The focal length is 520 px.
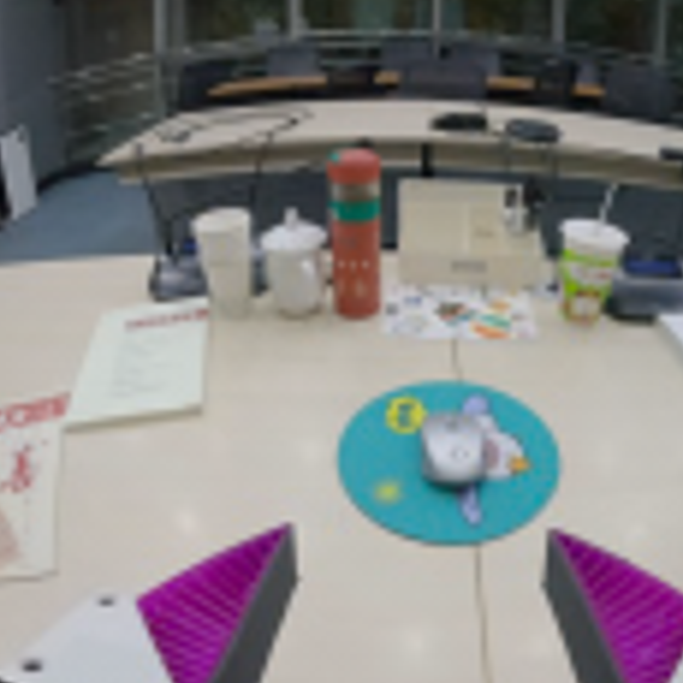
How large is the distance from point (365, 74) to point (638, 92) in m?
1.799

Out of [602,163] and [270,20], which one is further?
[270,20]

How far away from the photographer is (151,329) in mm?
709

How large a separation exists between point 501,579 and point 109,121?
5555 millimetres

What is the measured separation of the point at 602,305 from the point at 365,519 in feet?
1.482

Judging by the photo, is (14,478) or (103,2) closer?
(14,478)

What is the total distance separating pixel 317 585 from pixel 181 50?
205.48 inches

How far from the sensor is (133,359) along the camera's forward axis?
65.2 centimetres

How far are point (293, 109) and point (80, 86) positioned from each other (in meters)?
3.635

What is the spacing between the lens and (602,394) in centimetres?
55.7

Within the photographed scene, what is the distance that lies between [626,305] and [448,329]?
0.272 metres

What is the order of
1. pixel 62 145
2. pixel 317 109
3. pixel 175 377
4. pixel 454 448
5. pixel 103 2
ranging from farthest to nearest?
pixel 62 145 → pixel 103 2 → pixel 317 109 → pixel 175 377 → pixel 454 448

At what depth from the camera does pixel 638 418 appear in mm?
517

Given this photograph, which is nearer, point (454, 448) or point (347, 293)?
point (454, 448)

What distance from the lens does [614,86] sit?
2.774 meters

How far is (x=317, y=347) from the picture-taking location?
0.671m

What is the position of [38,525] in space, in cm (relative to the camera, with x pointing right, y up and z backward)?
(-31.7, -18.2, -43.6)

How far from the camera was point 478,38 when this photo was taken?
14.818 ft

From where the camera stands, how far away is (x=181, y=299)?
78.9 cm

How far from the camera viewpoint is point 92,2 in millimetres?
3905

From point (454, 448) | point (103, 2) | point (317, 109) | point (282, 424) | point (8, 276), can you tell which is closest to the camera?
point (454, 448)

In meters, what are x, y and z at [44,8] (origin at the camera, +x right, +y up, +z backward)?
(-3.135, 3.220, -3.626)

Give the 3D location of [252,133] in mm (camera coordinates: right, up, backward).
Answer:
(-366, 798, -1889)
